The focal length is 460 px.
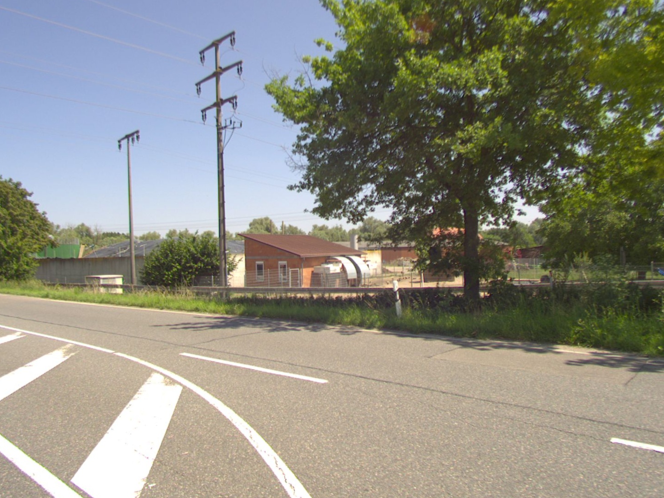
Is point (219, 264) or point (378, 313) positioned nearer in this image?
point (378, 313)

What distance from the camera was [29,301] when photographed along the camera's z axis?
19.9m

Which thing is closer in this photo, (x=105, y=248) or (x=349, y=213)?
(x=349, y=213)

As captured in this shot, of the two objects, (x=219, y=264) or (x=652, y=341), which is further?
(x=219, y=264)

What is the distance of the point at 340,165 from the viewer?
44.1ft

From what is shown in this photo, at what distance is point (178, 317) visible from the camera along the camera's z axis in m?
12.8

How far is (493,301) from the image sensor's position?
39.5 feet

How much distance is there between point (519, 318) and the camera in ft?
29.9

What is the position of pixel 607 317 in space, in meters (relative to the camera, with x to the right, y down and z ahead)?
(5.14, 1.25, 9.01)

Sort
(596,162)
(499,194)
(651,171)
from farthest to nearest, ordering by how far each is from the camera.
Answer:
(596,162)
(651,171)
(499,194)

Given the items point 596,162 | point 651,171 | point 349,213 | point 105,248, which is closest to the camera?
point 651,171

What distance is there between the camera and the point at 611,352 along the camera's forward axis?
7470mm

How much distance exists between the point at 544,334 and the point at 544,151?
263 inches

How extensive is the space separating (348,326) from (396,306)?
1.31 m

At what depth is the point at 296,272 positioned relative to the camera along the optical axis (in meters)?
39.0

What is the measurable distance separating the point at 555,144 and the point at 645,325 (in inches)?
230

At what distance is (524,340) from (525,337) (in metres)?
0.11

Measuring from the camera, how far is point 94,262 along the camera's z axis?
5006 cm

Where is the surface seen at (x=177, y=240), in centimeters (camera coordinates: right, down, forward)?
(-1046, -53, 3040)

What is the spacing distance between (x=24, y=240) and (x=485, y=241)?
107 ft

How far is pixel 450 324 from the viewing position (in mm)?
9585

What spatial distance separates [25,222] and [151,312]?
87.0ft

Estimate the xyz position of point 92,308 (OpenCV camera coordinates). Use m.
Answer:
(-8.86, 2.13, 16.35)
